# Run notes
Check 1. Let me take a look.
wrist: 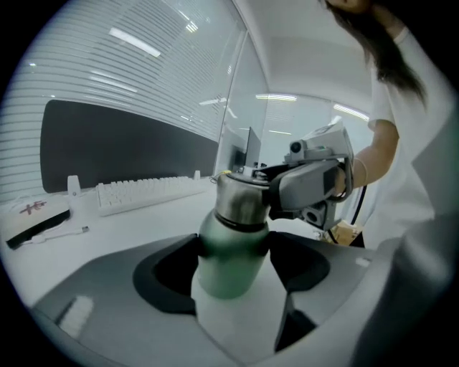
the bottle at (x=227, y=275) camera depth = 8.4 cm
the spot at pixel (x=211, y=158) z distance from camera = 66.9 cm
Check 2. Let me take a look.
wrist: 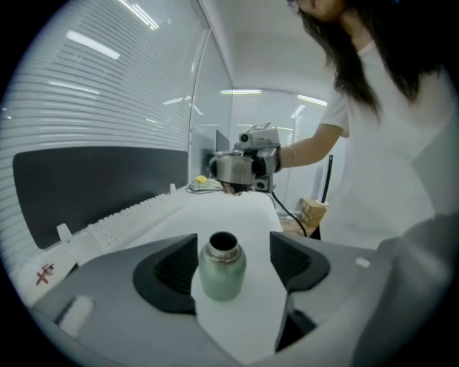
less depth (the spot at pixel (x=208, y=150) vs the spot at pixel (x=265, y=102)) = the spot at pixel (x=208, y=150)
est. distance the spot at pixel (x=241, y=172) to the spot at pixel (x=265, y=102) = 215.2 cm
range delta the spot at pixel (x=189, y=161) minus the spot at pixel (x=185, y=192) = 16.4 cm
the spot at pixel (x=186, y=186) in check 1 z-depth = 37.8 cm
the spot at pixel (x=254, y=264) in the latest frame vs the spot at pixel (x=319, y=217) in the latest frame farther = the spot at pixel (x=319, y=217) in the latest frame
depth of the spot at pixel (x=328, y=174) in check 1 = 7.4 cm
